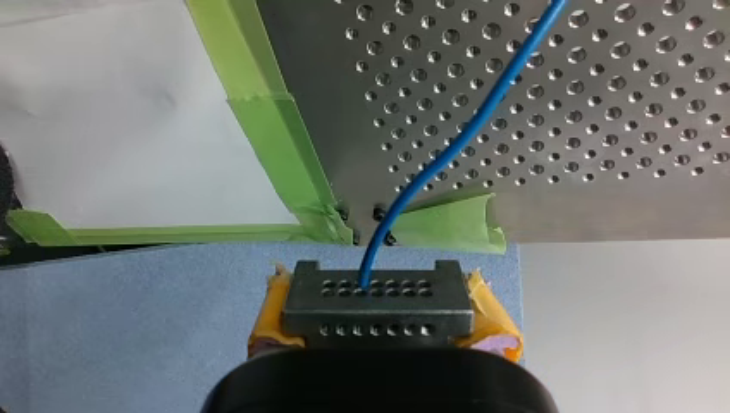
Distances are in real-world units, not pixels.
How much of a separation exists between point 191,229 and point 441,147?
0.811ft

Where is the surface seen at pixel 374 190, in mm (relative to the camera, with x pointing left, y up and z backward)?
(-5, 22, -371)

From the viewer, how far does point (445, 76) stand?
285mm

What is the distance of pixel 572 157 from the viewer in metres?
0.317

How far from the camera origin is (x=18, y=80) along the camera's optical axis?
13.80 inches

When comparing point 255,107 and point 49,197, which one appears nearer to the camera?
point 255,107

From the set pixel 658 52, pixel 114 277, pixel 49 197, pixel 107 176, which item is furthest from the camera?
pixel 114 277

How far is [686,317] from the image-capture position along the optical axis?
0.706m

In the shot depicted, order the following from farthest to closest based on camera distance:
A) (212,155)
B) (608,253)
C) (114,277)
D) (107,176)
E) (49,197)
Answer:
(608,253) → (114,277) → (49,197) → (107,176) → (212,155)

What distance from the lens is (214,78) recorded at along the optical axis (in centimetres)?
31.3

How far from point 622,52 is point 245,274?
36.0 centimetres

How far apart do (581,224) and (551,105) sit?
0.352ft

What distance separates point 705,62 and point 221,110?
0.272 metres

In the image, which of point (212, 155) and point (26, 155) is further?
point (26, 155)

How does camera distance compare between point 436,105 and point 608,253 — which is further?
point 608,253

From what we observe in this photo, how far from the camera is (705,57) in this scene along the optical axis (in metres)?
0.253

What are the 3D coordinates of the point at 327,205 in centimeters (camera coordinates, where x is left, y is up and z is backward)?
(3.0, 1.2, -39.4)

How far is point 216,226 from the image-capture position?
449 millimetres

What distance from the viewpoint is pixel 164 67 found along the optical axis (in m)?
0.315

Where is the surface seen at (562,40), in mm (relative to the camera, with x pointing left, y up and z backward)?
(-97, 90, -260)

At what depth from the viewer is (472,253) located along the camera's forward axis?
0.429 m

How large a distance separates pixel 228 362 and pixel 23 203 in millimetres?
241

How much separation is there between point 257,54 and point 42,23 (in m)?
0.133
